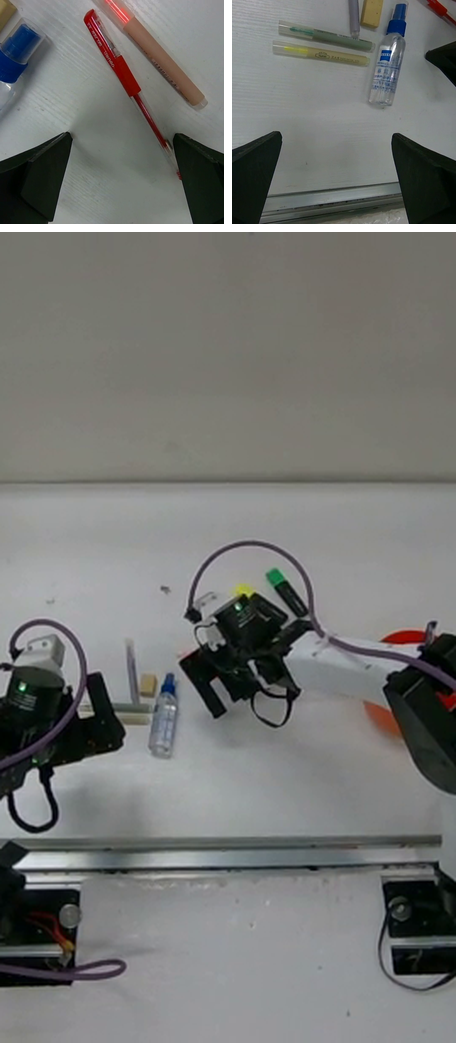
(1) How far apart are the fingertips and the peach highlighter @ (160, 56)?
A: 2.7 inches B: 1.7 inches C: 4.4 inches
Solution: A: 2.7 inches
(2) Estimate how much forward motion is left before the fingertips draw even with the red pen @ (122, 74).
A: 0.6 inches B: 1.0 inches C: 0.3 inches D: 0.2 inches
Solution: B: 1.0 inches
